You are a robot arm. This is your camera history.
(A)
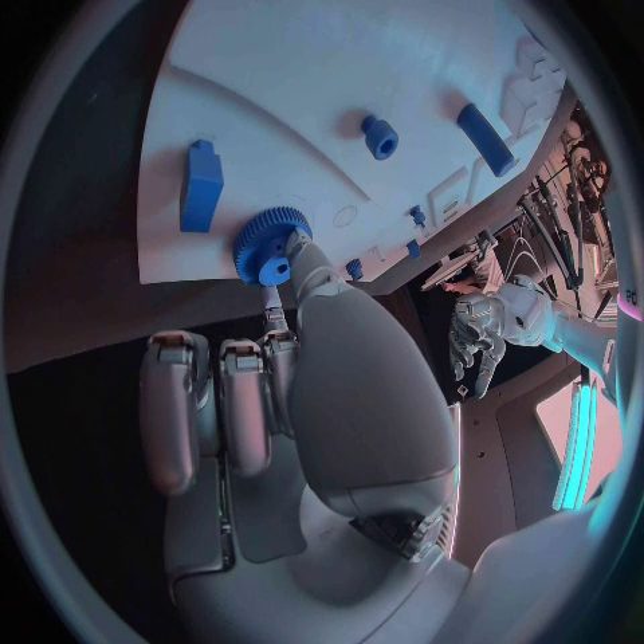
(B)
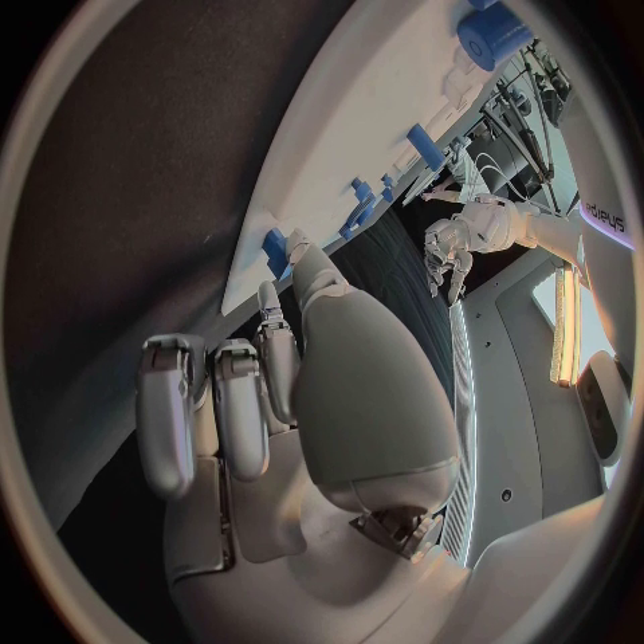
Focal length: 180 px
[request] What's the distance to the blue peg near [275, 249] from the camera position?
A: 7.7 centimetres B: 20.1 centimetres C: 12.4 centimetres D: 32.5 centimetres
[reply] C
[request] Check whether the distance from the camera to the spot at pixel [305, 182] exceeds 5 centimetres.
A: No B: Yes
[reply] B
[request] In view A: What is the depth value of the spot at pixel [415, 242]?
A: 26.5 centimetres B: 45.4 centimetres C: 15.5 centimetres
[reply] A
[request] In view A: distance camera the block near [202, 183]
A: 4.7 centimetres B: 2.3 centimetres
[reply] A
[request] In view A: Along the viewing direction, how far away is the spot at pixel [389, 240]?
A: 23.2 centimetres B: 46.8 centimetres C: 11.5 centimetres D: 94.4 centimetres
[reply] A
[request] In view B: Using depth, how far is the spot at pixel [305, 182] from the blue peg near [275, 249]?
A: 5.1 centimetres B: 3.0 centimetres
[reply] A
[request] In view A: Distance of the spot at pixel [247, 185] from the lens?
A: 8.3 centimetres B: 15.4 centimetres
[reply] A
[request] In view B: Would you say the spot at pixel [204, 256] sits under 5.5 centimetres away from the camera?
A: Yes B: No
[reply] B
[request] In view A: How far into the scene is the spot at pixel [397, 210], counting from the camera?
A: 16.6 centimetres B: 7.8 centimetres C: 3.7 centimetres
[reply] A
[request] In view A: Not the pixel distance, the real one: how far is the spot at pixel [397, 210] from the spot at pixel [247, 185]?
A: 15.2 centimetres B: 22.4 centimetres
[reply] A
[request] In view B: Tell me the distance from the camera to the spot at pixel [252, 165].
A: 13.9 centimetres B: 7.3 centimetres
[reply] B
